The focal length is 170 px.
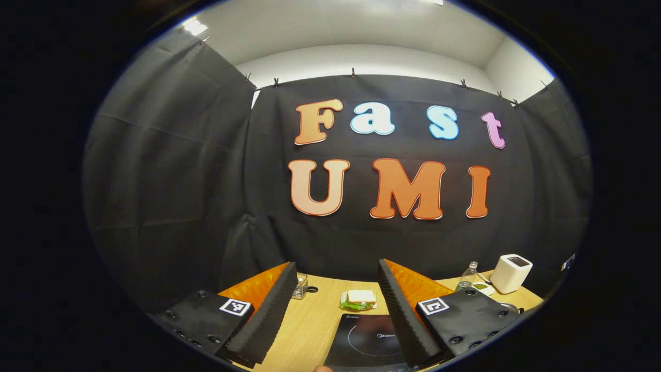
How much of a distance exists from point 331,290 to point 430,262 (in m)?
0.497

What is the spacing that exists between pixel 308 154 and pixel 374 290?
32.00 inches

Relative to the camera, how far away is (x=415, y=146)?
74.4cm

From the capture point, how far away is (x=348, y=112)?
0.866 metres

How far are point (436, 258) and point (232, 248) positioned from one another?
1037 mm

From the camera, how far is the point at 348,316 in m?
0.411

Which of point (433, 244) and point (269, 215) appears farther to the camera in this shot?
point (269, 215)

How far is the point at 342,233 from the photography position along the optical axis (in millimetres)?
784

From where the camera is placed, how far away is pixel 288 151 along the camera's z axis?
92.2cm

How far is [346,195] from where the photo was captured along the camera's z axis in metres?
0.799

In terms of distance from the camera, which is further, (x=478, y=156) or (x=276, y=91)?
(x=276, y=91)

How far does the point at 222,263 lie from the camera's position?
2.107 ft

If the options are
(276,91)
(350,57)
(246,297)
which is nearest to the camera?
(246,297)

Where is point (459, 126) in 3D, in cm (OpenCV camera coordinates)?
(70.2, -37.0, 68.9)

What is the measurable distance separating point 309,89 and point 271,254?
1204mm

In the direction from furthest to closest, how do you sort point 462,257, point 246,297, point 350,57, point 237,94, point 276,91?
point 350,57 > point 276,91 > point 237,94 > point 462,257 > point 246,297

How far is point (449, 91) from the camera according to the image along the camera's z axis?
727 millimetres

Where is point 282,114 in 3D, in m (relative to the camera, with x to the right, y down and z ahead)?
(-0.309, -0.516, 0.984)

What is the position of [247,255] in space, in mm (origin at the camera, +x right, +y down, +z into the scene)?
(-479, 455, 830)

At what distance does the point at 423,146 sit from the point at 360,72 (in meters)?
0.732

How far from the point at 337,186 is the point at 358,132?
0.333 metres

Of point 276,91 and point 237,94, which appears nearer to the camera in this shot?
point 237,94

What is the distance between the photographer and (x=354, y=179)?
800mm
